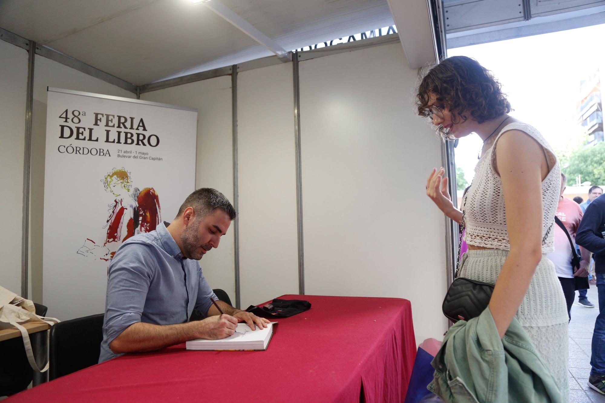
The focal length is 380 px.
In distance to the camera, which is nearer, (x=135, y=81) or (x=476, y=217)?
(x=476, y=217)

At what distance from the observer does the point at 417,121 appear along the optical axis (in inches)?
130

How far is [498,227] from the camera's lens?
109cm

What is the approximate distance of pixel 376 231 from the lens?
3.40 metres

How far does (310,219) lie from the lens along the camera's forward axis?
3.65 m

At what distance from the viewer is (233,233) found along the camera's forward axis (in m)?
3.95

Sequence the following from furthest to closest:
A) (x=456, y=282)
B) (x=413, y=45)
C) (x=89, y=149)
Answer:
(x=89, y=149), (x=413, y=45), (x=456, y=282)

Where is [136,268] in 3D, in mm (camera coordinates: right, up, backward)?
(-677, -274, -1554)

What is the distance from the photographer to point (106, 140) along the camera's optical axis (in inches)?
141

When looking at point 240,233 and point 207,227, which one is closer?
point 207,227

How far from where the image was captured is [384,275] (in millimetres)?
3355

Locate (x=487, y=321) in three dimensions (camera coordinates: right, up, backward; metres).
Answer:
(0.44, -0.29, -0.91)

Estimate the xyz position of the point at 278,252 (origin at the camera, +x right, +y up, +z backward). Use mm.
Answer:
(-235, -509, -3762)

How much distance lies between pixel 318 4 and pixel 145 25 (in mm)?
1508

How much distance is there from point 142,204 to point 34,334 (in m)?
1.70

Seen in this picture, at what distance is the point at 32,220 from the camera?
3381mm

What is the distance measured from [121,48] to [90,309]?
97.1 inches

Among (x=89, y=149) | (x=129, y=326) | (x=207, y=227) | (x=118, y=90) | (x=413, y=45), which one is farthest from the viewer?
(x=118, y=90)

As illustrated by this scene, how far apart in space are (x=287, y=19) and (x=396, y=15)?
121 cm

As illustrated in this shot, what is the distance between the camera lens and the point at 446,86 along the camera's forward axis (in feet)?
3.89

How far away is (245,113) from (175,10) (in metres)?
1.18

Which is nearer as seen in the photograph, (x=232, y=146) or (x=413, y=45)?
(x=413, y=45)

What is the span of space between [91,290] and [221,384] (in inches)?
114
